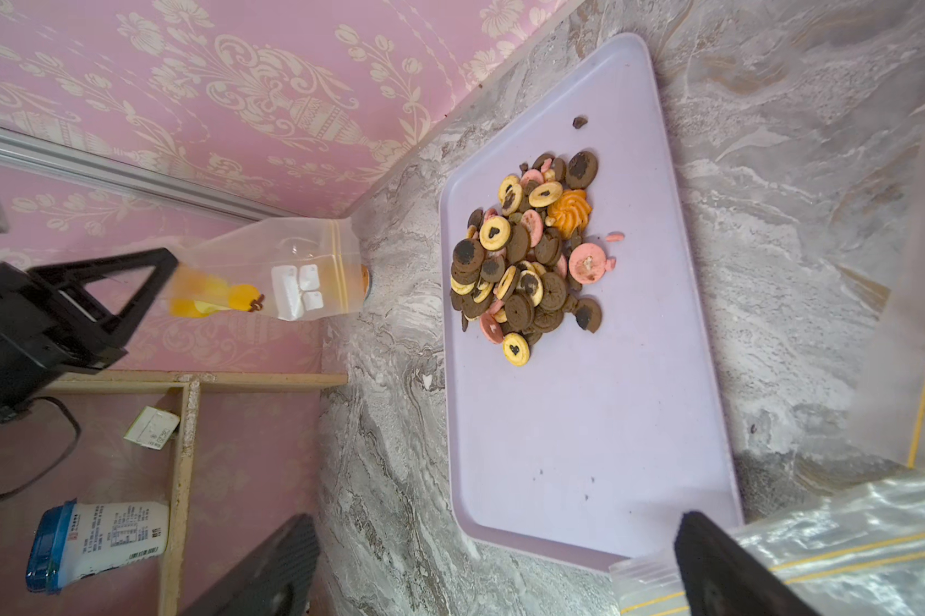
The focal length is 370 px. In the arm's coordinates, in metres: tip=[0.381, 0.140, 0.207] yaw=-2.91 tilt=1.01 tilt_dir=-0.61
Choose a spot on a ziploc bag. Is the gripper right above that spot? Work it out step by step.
Ziploc bag: at (899, 555)
Going straight down, the gripper lands at: (723, 466)
Error right in the picture ≈ 0.069 m
Error up in the picture ≈ -0.021 m
Picture right, in the arm's axes = (cos(yaw), sin(yaw)) = (cos(-2.91), sin(-2.91)) = (-0.973, -0.230)
Picture up, in the arm's axes = (-sin(yaw), cos(yaw)) = (0.230, -0.973)
Move = error right * picture right + error up * picture up = 0.069 * (-0.973, -0.230) + (-0.021) * (0.230, -0.973) = (-0.072, 0.005) m
New position = tip + move = (0.381, 0.140) + (-0.072, 0.005) = (0.309, 0.145) m
Distance to move = sqrt((-0.072)^2 + 0.005^2) = 0.072 m
Lined up (within 0.02 m)? 0.072 >= 0.02, so no
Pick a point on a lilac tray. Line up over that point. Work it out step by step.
Lilac tray: at (587, 441)
Going straight down, the gripper lands at: (723, 466)
Error right in the picture ≈ -0.094 m
Error up in the picture ≈ 0.009 m
Picture right, in the arm's axes = (cos(yaw), sin(yaw)) = (cos(-2.91), sin(-2.91)) = (-0.973, -0.230)
Picture up, in the arm's axes = (-sin(yaw), cos(yaw)) = (0.230, -0.973)
Move = error right * picture right + error up * picture up = -0.094 * (-0.973, -0.230) + 0.009 * (0.230, -0.973) = (0.094, 0.013) m
New position = tip + move = (0.381, 0.140) + (0.094, 0.013) = (0.475, 0.153) m
Distance to move = sqrt(0.094^2 + 0.013^2) = 0.095 m
Lined up before the move (within 0.02 m)? 0.095 >= 0.02, so no
